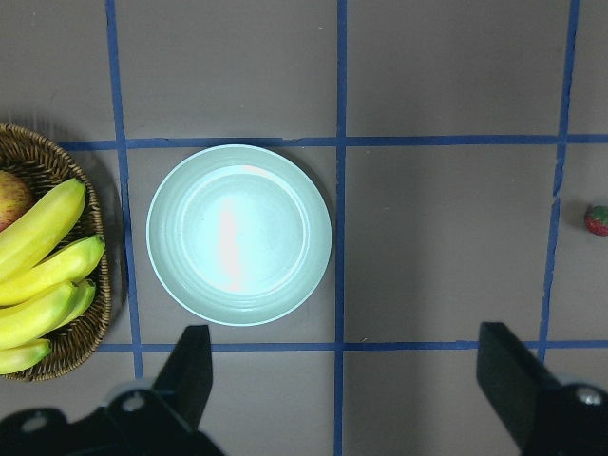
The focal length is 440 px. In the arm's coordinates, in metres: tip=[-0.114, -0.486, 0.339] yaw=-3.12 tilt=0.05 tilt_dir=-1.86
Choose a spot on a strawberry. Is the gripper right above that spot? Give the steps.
Strawberry: at (592, 220)
Where the gripper would land: (324, 216)
Gap right in the image ≈ 0.289 m
Gap up in the image ≈ -0.009 m
Image right, in the arm's axes = (cos(yaw), sin(yaw)) = (cos(-3.12), sin(-3.12)) = (-1.000, -0.022)
Image up, in the arm's axes = (-sin(yaw), cos(yaw)) = (0.022, -1.000)
Move = gap right × image right + gap up × image up = 0.289 × (-1.000, -0.022) + (-0.009) × (0.022, -1.000) = (-0.289, 0.003) m
New position = tip + move = (-0.114, -0.486) + (-0.289, 0.003) = (-0.403, -0.483) m
Distance to move = √((-0.289)² + 0.003²) = 0.289 m
Lined up (within 0.02 m)? 0.289 ≥ 0.02, so no
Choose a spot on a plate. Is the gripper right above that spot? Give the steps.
Plate: at (239, 225)
Where the gripper would land: (324, 216)
Gap right in the image ≈ -0.093 m
Gap up in the image ≈ -0.011 m
Image right, in the arm's axes = (cos(yaw), sin(yaw)) = (cos(-3.12), sin(-3.12)) = (-1.000, -0.022)
Image up, in the arm's axes = (-sin(yaw), cos(yaw)) = (0.022, -1.000)
Move = gap right × image right + gap up × image up = -0.093 × (-1.000, -0.022) + (-0.011) × (0.022, -1.000) = (0.093, 0.013) m
New position = tip + move = (-0.114, -0.486) + (0.093, 0.013) = (-0.021, -0.473) m
Distance to move = √(0.093² + 0.013²) = 0.094 m
Lined up (within 0.02 m)? 0.094 ≥ 0.02, so no
